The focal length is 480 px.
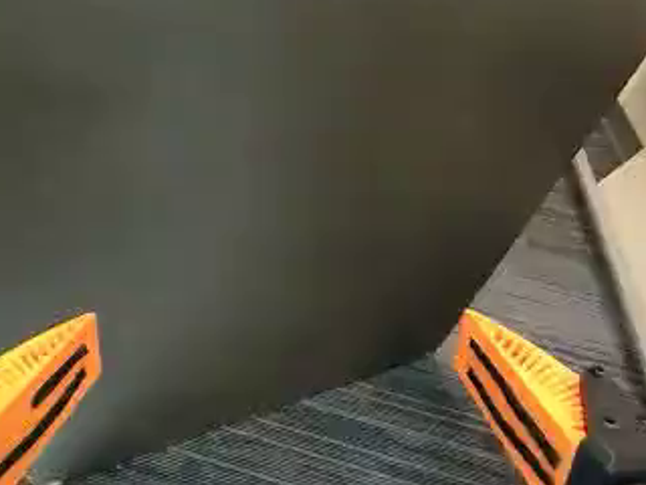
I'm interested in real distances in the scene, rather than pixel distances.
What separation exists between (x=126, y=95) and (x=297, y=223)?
286 millimetres

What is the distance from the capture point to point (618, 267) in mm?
1423

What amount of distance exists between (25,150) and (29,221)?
0.083 m

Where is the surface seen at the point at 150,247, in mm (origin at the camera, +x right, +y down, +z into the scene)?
(-198, 5, 530)

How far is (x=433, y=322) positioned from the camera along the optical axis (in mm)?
1081

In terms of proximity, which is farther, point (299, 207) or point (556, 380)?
point (299, 207)

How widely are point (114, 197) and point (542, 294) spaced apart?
1296mm

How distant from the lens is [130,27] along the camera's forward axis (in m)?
0.342

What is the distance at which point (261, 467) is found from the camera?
984mm

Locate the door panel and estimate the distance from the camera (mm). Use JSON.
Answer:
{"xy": [150, 53], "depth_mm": 365}

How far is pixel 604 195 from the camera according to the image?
5.511ft

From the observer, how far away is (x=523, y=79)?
59.8 cm

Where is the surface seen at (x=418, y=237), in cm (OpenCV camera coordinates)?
(14.7, -1.0, 77.5)

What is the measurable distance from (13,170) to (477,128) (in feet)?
1.742

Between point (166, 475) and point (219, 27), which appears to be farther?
point (166, 475)

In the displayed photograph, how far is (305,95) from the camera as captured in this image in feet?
1.538

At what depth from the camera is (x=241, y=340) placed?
0.779m
